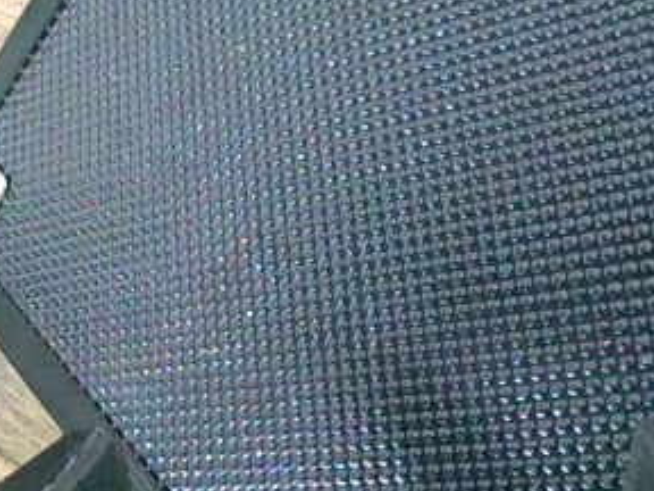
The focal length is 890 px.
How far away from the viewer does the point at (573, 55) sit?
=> Roughly 10.8 cm from the viewpoint.
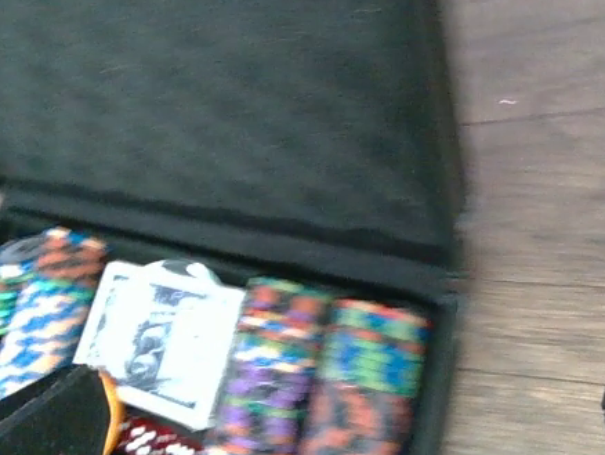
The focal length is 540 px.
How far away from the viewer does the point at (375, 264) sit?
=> Roughly 22.4 cm from the viewpoint.
